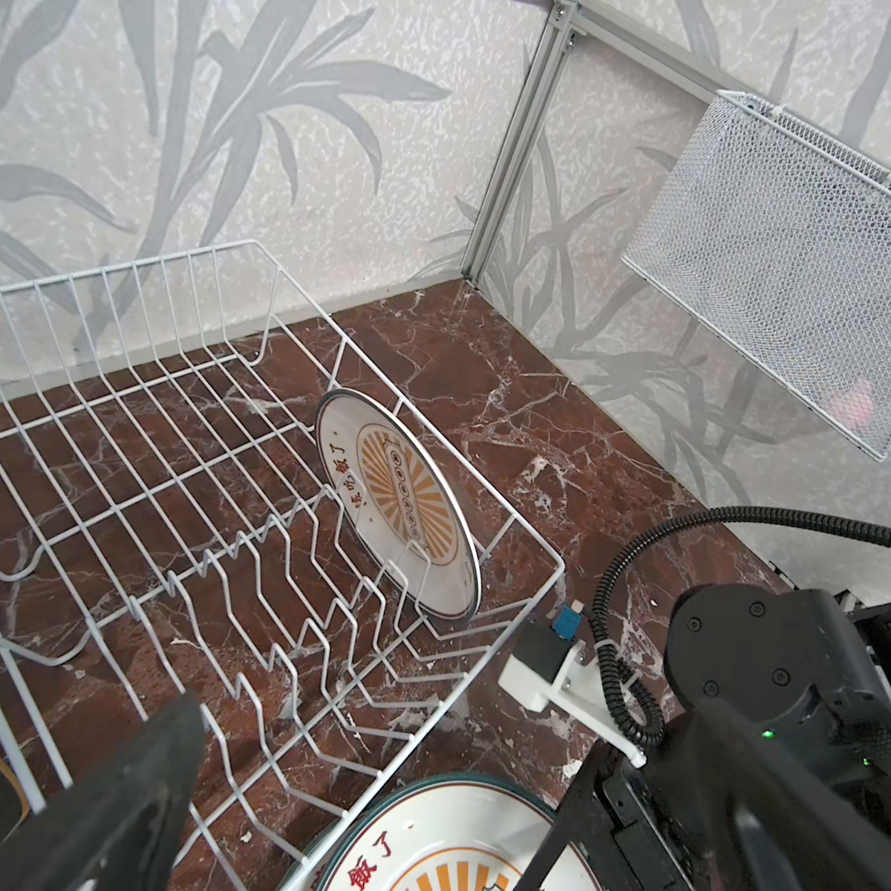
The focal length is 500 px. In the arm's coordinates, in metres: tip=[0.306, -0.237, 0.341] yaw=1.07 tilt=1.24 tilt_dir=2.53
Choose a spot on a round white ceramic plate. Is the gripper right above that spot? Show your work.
Round white ceramic plate: pixel (454, 833)
Where the gripper would land: below the picture
Offset right in the picture ≈ 0.109 m
Offset up in the picture ≈ 0.029 m
Picture right, in the arm's axes = (cos(yaw), sin(yaw)) = (cos(1.07), sin(1.07)) = (0.480, 0.877)
Picture up, in the arm's axes = (-sin(yaw), cos(yaw)) = (-0.877, 0.480)
Move = offset right × picture right + offset up × picture up = 0.109 × (0.480, 0.877) + 0.029 × (-0.877, 0.480) = (0.027, 0.110) m
New position = tip + move = (0.306, -0.237) + (0.027, 0.110) = (0.333, -0.127) m
Distance to move = √(0.027² + 0.110²) = 0.113 m
Lined up (within 0.02 m)? 0.113 ≥ 0.02, so no
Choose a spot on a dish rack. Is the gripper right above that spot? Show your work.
Dish rack: pixel (142, 558)
Where the gripper would land: below the picture
Offset right in the picture ≈ -0.155 m
Offset up in the picture ≈ 0.199 m
Picture right, in the arm's axes = (cos(yaw), sin(yaw)) = (cos(1.07), sin(1.07)) = (0.480, 0.877)
Picture up, in the arm's axes = (-sin(yaw), cos(yaw)) = (-0.877, 0.480)
Move = offset right × picture right + offset up × picture up = -0.155 × (0.480, 0.877) + 0.199 × (-0.877, 0.480) = (-0.249, -0.040) m
New position = tip + move = (0.306, -0.237) + (-0.249, -0.040) = (0.057, -0.277) m
Distance to move = √((-0.249)² + (-0.040)²) = 0.252 m
Lined up (within 0.02 m)? 0.252 ≥ 0.02, so no
